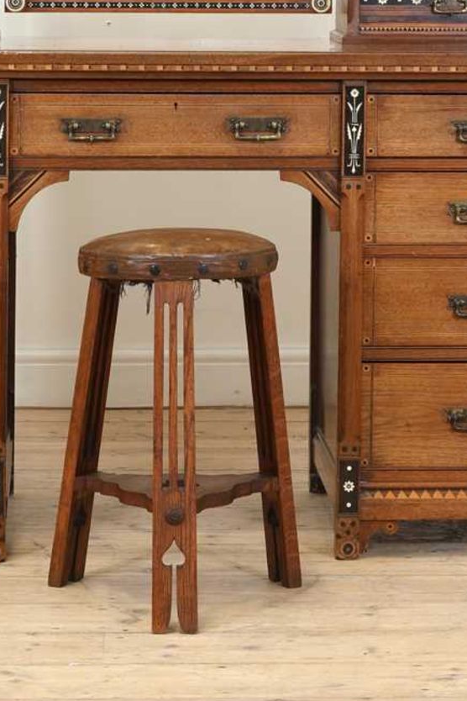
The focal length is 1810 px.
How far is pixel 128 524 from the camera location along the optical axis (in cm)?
355

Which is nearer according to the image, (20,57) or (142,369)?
(20,57)

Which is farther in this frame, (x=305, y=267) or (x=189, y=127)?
(x=305, y=267)

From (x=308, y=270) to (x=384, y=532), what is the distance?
1.17 meters

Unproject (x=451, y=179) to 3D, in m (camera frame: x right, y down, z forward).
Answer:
(0.39, -0.30, 3.23)

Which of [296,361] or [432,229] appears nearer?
[432,229]

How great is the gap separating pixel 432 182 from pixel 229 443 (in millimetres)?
1077

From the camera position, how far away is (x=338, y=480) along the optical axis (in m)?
3.29

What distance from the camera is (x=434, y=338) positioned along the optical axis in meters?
3.27

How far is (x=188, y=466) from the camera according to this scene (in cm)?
293

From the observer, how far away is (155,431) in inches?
116

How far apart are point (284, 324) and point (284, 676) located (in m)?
1.75

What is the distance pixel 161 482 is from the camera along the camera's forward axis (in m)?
2.95

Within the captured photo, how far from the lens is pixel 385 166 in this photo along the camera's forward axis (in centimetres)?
322

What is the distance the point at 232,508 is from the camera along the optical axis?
3659mm

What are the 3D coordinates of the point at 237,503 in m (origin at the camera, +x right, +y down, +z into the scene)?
(0.01, 0.31, 3.69)

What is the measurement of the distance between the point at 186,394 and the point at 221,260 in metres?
0.22

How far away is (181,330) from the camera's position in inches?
124

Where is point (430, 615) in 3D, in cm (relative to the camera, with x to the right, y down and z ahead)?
(32, 43, 304)

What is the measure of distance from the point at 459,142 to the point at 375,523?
70 cm

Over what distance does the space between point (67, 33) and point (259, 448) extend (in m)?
1.44
